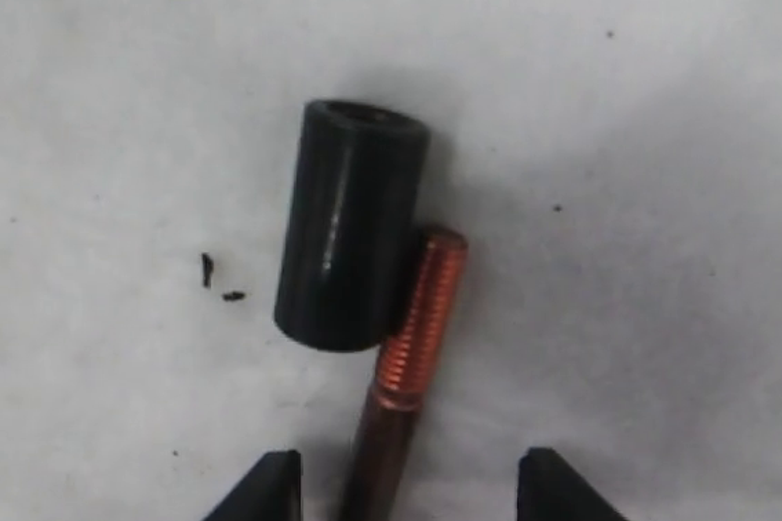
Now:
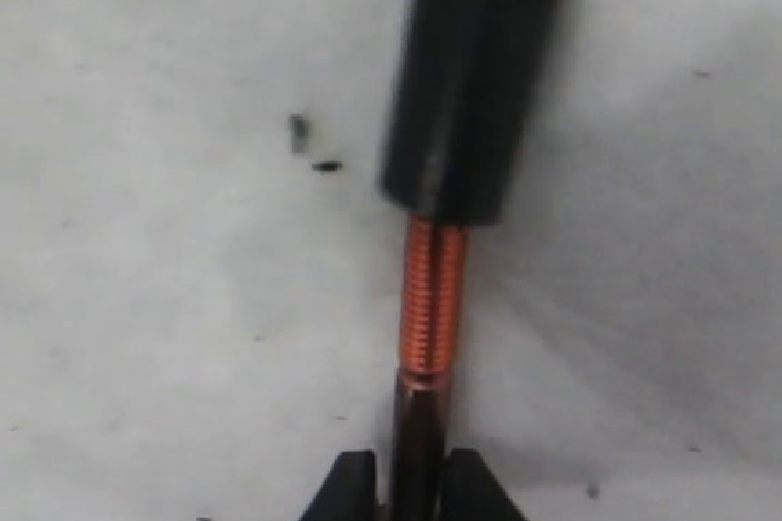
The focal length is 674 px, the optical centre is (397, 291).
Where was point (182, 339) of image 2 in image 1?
[113, 448]
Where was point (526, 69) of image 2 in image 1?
[379, 225]
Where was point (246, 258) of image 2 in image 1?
[166, 374]
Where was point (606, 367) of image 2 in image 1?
[496, 459]
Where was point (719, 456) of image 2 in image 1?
out of view
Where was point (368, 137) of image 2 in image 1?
[267, 270]
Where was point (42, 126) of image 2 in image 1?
out of view
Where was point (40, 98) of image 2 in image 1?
out of view
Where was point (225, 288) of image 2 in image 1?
[149, 402]
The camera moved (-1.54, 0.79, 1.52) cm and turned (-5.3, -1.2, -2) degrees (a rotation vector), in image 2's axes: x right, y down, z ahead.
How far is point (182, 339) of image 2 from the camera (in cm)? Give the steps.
Same point in image 1: (113, 448)
Lens distortion: small
Without the rotation = (113, 448) rotated by (5.3, 1.2, 2) degrees = (130, 373)
Parallax in x = 130 - 182 = -52 px
Pixels from centre = 130 - 397 = -267 px
Depth = (focal length * move right - pixels from centre * move ahead) / parallax = (674 * (-1.54) - (-267) * 1.52) / (-52) = (-1037.96 - (-405.84)) / (-52) = -632.12 / (-52) = 12.2 cm
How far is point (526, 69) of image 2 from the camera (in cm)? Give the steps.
Same point in image 1: (379, 225)
Lens distortion: small
Without the rotation = (379, 225) rotated by (5.3, 1.2, 2) degrees = (396, 161)
Parallax in x = 396 - 526 = -130 px
Pixels from centre = 396 - 397 = -1 px
Depth = (focal length * move right - pixels from centre * move ahead) / parallax = (674 * (-1.54) - (-1) * 1.52) / (-130) = (-1037.96 - (-1.52)) / (-130) = -1036.44 / (-130) = 8.0 cm
